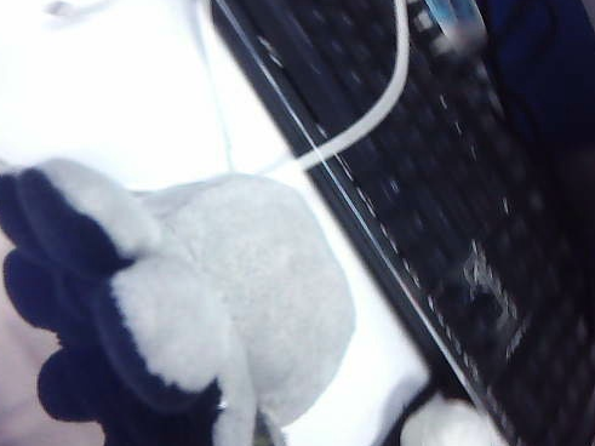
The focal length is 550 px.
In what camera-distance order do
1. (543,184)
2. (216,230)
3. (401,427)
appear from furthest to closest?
(543,184) > (401,427) > (216,230)

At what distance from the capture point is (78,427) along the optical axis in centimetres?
16.0

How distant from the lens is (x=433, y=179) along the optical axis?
320 millimetres

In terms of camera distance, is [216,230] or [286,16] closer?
[216,230]

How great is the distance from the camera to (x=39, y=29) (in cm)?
22.7

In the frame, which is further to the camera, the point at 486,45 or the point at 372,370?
the point at 486,45

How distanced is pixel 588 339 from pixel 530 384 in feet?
0.224

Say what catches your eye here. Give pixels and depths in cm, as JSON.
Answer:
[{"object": "plush", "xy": [183, 327], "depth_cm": 7.8}]

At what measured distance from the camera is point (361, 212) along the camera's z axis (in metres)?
0.299

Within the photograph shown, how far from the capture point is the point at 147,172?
24.6 centimetres

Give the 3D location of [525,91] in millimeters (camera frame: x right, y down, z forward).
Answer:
(186, -108, 454)

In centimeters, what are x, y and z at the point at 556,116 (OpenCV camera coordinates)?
(20.3, -8.3, 43.8)

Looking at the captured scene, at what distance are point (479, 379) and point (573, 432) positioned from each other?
0.262ft

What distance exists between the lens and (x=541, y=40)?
43.5 centimetres

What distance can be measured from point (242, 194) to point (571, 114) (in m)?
0.397

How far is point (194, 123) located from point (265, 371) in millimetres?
193

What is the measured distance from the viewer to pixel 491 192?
0.348m

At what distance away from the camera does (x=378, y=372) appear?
0.315 m
